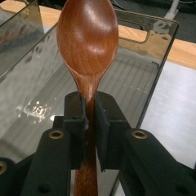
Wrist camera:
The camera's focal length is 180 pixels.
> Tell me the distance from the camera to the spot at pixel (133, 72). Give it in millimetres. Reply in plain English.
The spot at pixel (133, 72) lies at roughly 296 mm from the camera.
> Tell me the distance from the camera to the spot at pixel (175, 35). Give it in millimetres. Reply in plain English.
The spot at pixel (175, 35) lies at roughly 234 mm from the camera.
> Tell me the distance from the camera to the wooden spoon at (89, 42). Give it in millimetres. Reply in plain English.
The wooden spoon at (89, 42) lies at roughly 100 mm from the camera.
